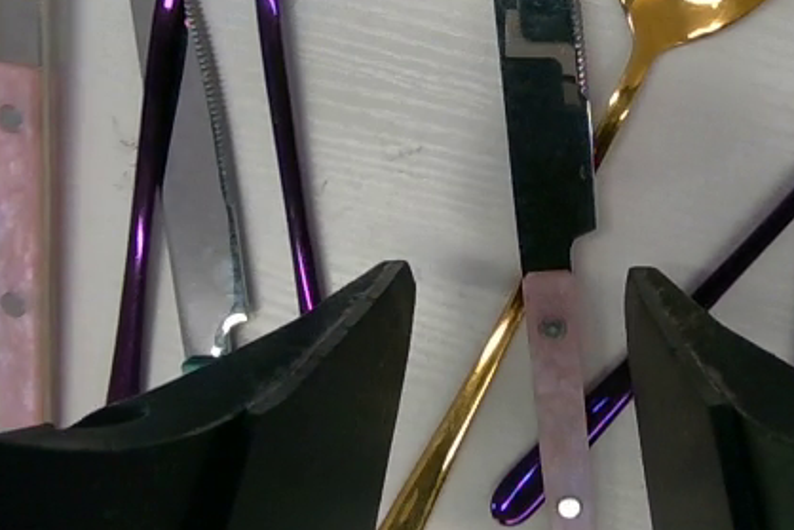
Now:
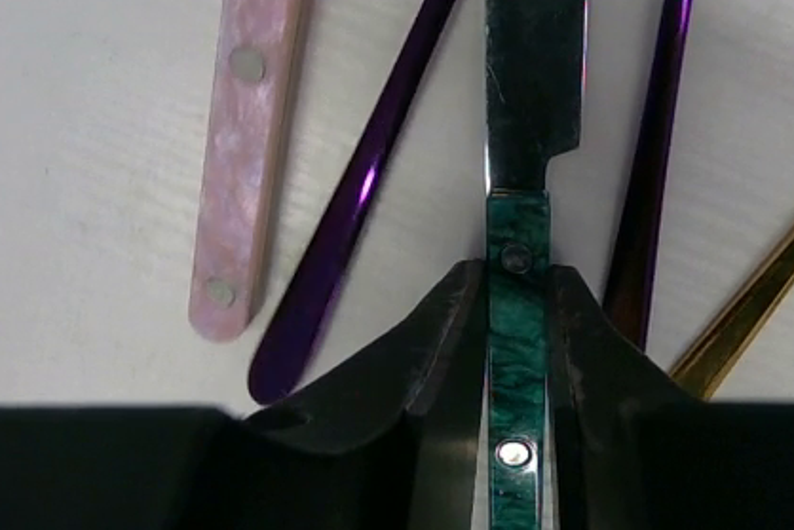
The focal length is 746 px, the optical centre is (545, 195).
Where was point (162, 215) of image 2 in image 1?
out of view
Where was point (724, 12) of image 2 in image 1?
[339, 230]
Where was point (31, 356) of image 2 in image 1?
out of view
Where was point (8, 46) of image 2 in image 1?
out of view
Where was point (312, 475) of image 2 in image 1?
on the gripper
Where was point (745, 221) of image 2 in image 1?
hidden
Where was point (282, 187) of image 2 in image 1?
[62, 386]
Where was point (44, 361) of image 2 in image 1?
out of view
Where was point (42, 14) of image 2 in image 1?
out of view
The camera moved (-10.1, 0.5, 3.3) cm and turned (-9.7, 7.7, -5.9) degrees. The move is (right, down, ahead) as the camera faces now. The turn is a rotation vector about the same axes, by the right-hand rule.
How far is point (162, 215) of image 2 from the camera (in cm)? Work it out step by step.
In image 1: out of view, so can't triangulate
Depth: about 14.2 cm
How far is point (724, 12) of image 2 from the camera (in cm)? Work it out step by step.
In image 1: (339, 230)
Lens distortion: small
With the camera's turn undone = (339, 230) rotated by (9.7, -7.7, 5.9) degrees = (228, 74)
Disparity in x = 228 - 724 = -496 px
Pixels from centre = 228 - 545 = -317 px
Depth = (focal length * move right - pixels from centre * move ahead) / disparity = (746 * (-10.1) - (-317) * 3.3) / (-496) = (-7534.6 - (-1046.1)) / (-496) = -6488.5 / (-496) = 13.1 cm
